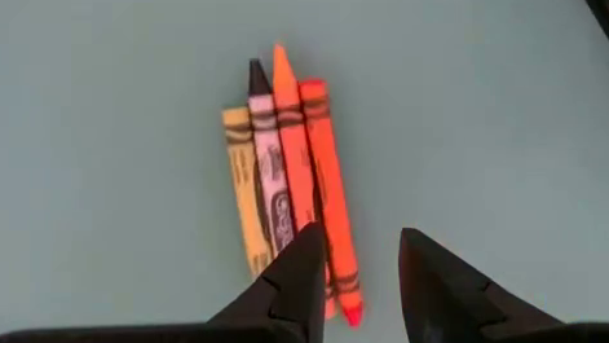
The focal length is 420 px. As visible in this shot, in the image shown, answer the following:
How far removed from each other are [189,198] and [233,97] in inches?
1.38

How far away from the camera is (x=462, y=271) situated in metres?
0.077

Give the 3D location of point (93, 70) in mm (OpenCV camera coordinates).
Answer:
(-64, -31, 129)

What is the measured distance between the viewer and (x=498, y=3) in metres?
0.128

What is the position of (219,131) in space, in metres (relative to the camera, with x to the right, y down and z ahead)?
(-0.026, -0.012, 0.132)

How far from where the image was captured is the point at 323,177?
0.127m

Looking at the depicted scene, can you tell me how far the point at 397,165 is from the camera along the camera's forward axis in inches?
5.25

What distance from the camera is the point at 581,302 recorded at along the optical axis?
0.141 metres

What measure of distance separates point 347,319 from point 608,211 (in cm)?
9.7

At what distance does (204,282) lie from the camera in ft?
0.456

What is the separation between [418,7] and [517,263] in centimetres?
9.1

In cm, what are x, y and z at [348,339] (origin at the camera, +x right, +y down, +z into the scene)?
(1.5, 5.7, 14.1)

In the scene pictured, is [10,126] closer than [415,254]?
No

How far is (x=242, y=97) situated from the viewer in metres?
0.131

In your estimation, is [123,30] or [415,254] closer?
[415,254]

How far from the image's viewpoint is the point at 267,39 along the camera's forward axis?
5.06 inches

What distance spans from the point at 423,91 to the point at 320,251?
0.229 feet

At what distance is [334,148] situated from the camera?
0.418 ft

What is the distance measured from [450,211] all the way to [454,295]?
7.2 cm

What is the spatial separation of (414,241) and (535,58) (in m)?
0.082
